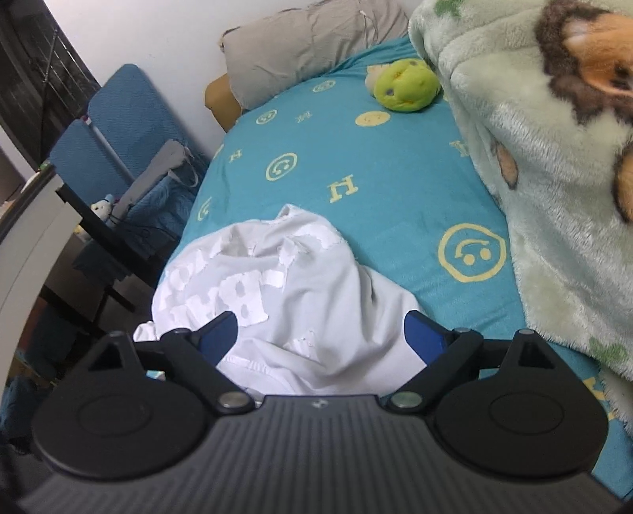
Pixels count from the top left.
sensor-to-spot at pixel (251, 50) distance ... 83.0 centimeters
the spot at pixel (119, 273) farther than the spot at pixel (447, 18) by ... 97.9 centimeters
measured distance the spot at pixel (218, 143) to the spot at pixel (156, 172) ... 35.0 centimeters
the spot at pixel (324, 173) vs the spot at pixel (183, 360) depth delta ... 39.2 centimeters
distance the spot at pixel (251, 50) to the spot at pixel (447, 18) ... 90.7 centimeters
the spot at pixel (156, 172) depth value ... 100.8 centimeters
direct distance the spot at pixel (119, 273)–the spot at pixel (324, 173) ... 117.3 centimeters
